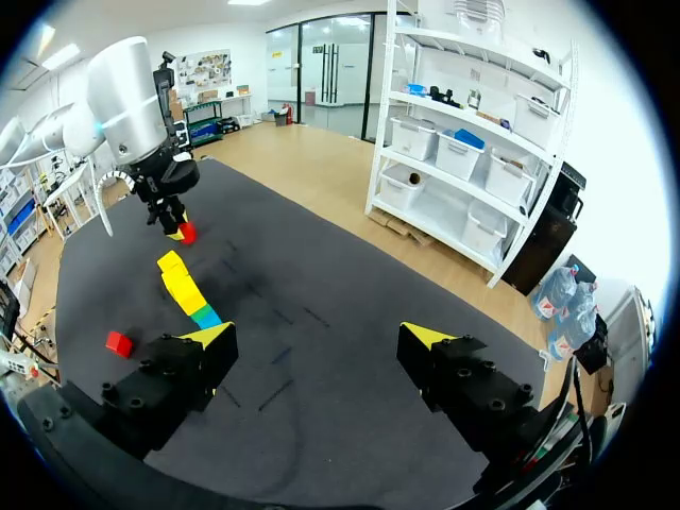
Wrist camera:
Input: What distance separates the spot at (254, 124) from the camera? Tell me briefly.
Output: The distance from the camera to the spot at (254, 124) is 349.3 centimetres.
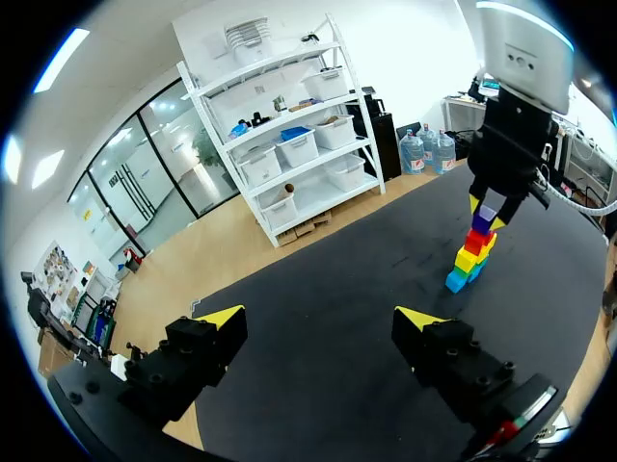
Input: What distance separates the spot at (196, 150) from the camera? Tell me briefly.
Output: The distance from the camera to the spot at (196, 150) is 227.6 centimetres.
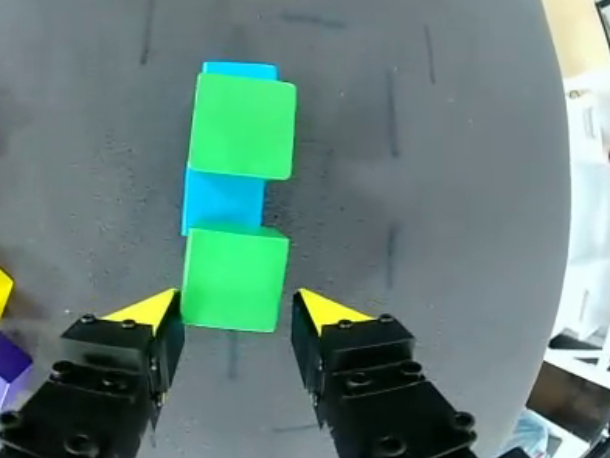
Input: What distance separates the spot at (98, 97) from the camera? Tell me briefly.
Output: The distance from the camera to the spot at (98, 97) is 12.3 centimetres.
